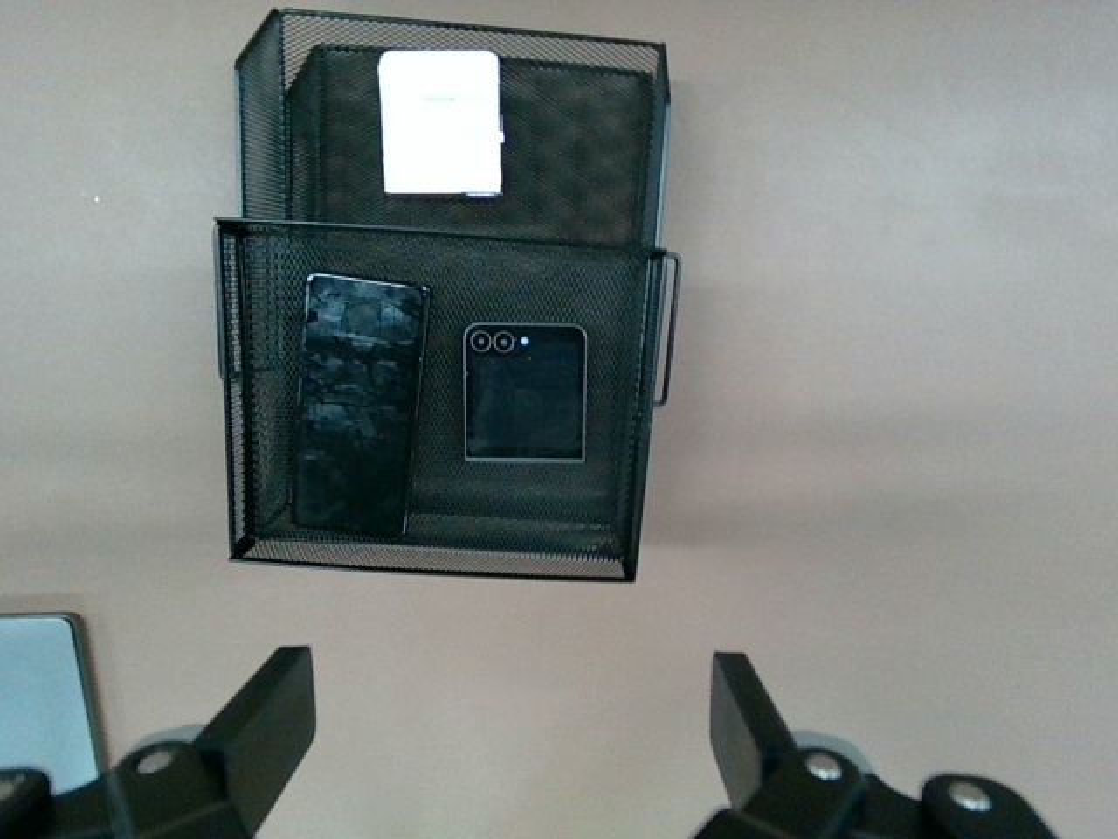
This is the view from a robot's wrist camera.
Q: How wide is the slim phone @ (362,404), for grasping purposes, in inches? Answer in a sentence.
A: The true width of the slim phone @ (362,404) is 2.7 inches.
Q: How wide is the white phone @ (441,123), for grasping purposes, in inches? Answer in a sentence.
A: The true width of the white phone @ (441,123) is 3.0 inches.
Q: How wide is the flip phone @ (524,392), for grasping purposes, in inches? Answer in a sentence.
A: The true width of the flip phone @ (524,392) is 2.7 inches.
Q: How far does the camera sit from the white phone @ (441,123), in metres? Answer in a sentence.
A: In this image, the depth of the white phone @ (441,123) is roughly 0.428 metres.
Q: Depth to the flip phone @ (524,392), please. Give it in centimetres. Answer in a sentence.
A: The range from the camera to the flip phone @ (524,392) is 39.2 centimetres.
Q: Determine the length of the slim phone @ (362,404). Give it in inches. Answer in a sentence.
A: Physically, the slim phone @ (362,404) is about 6.1 inches in length.
